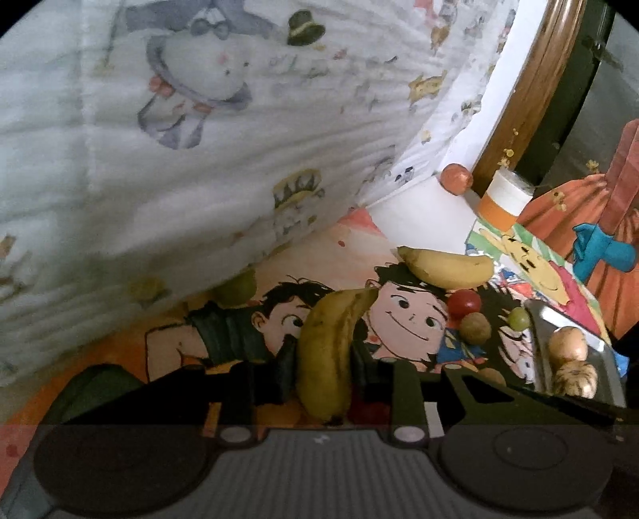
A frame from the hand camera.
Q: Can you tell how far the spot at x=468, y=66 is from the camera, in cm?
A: approx. 24.8cm
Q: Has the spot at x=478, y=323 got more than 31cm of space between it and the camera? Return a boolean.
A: false
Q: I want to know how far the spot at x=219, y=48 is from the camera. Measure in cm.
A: approx. 6.0cm
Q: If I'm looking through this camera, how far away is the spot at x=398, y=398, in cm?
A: approx. 7.8cm
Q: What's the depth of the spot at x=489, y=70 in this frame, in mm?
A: approx. 280mm
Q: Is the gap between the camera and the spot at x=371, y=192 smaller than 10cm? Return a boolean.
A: false
